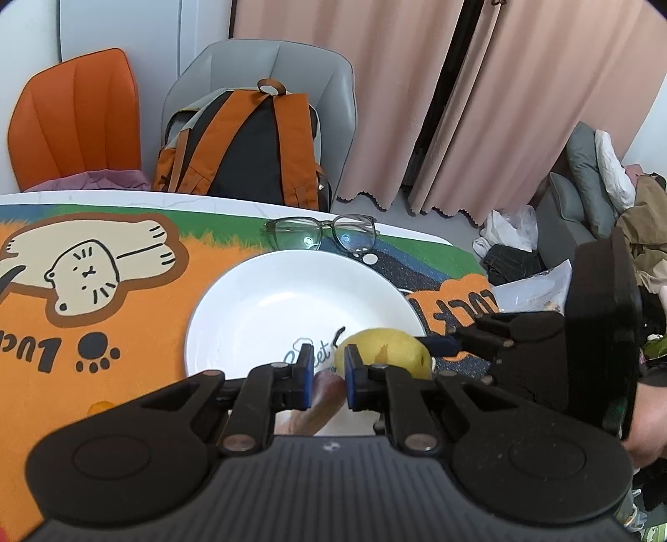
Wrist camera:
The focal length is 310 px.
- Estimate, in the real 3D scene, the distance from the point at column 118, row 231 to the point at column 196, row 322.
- 20.8 cm
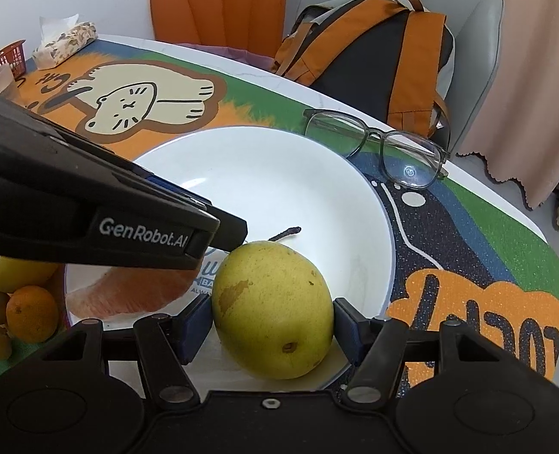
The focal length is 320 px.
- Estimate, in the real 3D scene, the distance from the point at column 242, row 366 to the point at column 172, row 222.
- 7.7 cm
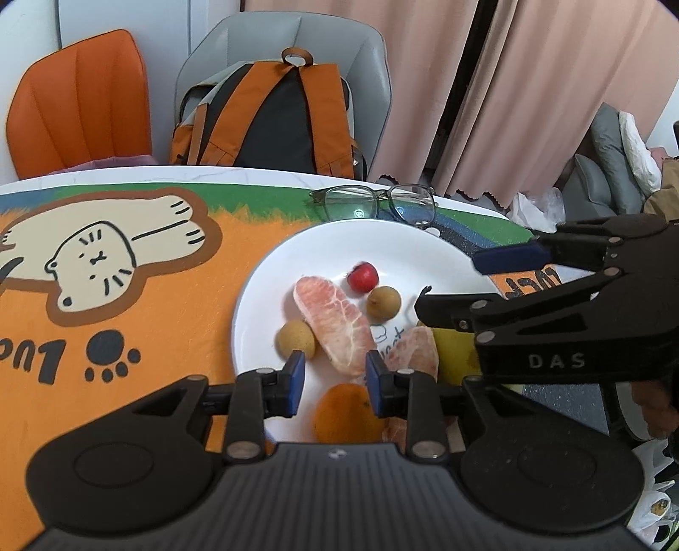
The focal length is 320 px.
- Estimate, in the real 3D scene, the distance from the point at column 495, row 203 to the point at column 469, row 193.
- 22.8 cm
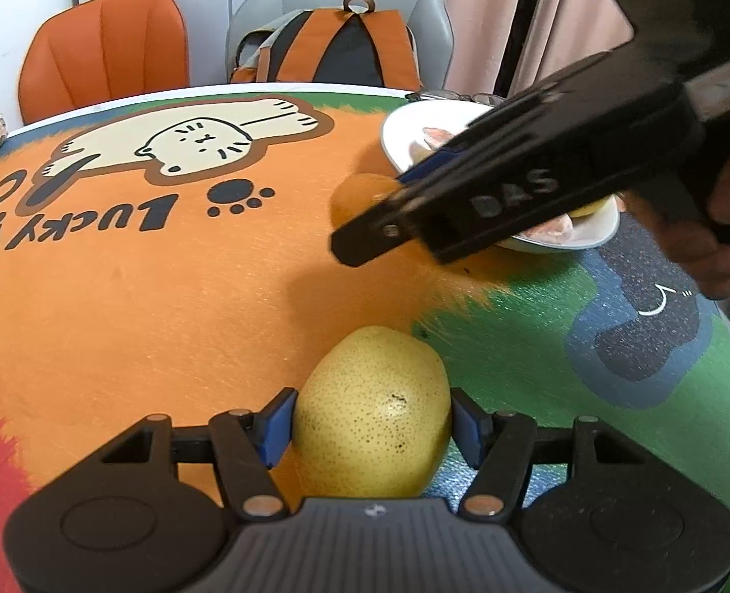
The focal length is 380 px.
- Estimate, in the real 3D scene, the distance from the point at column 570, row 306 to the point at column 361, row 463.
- 19.5 cm
